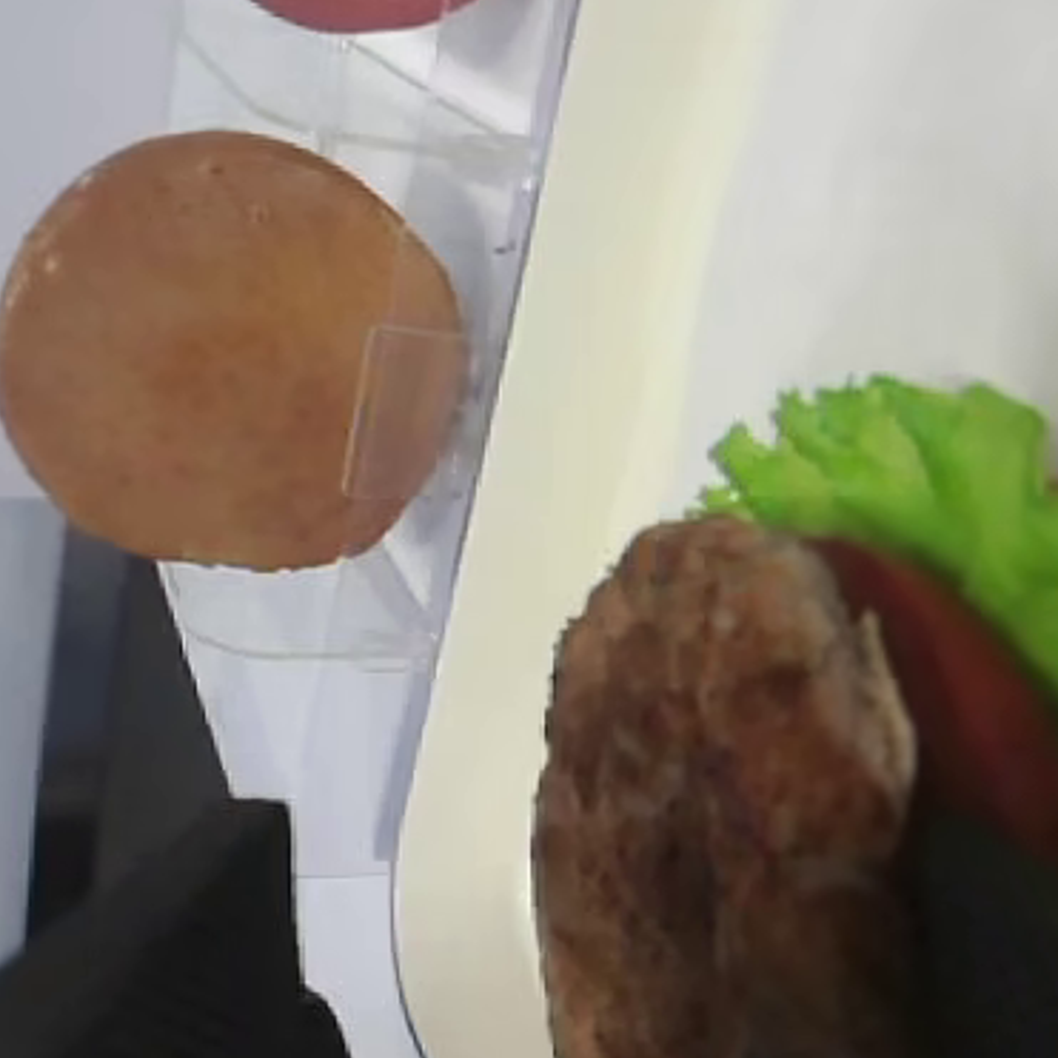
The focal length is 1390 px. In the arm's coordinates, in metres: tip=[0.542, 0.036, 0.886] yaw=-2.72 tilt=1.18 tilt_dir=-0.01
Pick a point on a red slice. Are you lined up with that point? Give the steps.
Red slice: pixel (973, 734)
Spot straight below the gripper: (738, 866)
Error right in the picture ≈ 0.011 m
Error up in the picture ≈ 0.013 m
Picture right, in the arm's axes = (cos(yaw), sin(yaw)) = (cos(-2.72), sin(-2.72)) = (-0.912, -0.409)
Picture up, in the arm's axes = (-sin(yaw), cos(yaw)) = (0.409, -0.912)
Move = error right × picture right + error up × picture up = 0.011 × (-0.912, -0.409) + 0.013 × (0.409, -0.912) = (-0.005, -0.016) m
Goal = tip + move = (0.542, 0.036) + (-0.005, -0.016) = (0.537, 0.020) m
Distance to move = √((-0.005)² + (-0.016)²) = 0.017 m
Lined up (within 0.02 m)? 0.017 < 0.02, so yes
